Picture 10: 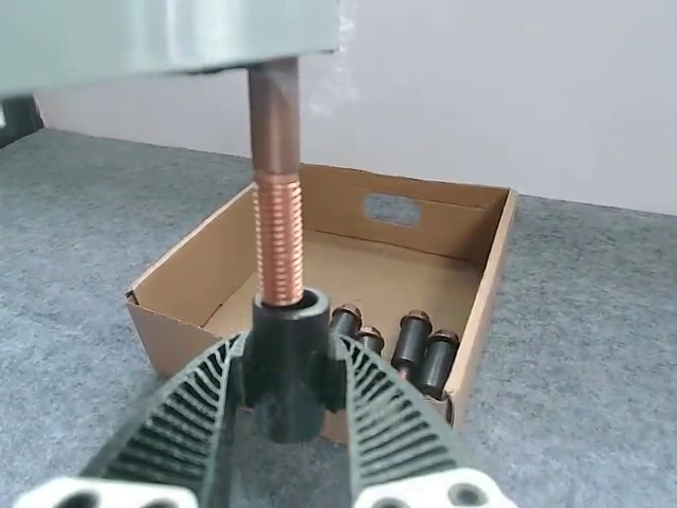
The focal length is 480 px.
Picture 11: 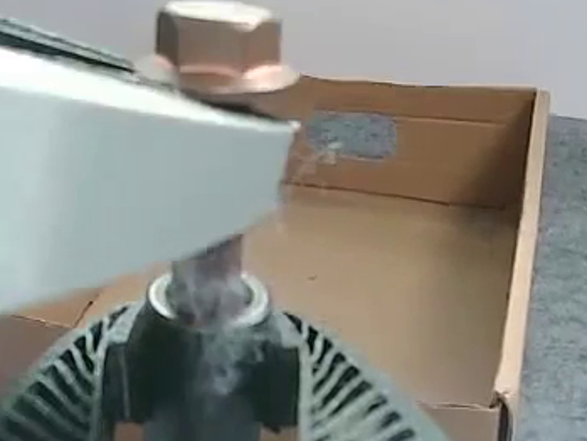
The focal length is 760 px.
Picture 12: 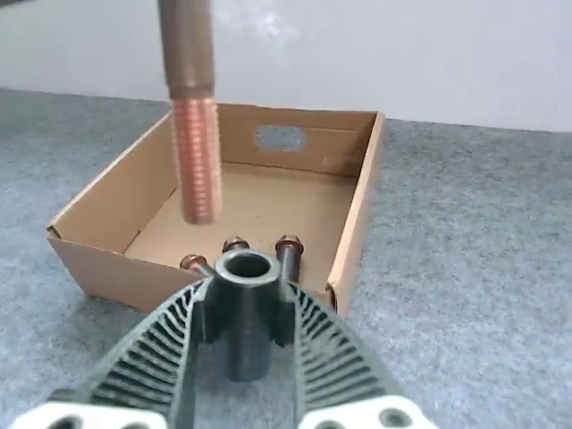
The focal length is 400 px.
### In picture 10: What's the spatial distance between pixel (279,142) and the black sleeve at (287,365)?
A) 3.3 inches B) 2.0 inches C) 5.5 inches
B

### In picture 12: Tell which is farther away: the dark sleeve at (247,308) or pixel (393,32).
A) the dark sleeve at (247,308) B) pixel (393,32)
B

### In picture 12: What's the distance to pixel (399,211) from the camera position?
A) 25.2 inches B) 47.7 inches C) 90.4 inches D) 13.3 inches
D

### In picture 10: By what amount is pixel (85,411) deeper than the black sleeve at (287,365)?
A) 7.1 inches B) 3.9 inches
A

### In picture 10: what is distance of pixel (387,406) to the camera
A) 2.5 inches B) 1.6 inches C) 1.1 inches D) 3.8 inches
D

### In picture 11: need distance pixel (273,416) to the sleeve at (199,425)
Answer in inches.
0.4 inches

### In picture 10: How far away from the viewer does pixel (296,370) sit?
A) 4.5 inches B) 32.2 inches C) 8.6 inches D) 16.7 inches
A

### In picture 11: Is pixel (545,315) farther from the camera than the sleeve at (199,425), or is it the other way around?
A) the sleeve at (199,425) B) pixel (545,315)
B

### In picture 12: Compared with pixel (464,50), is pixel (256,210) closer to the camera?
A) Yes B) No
A

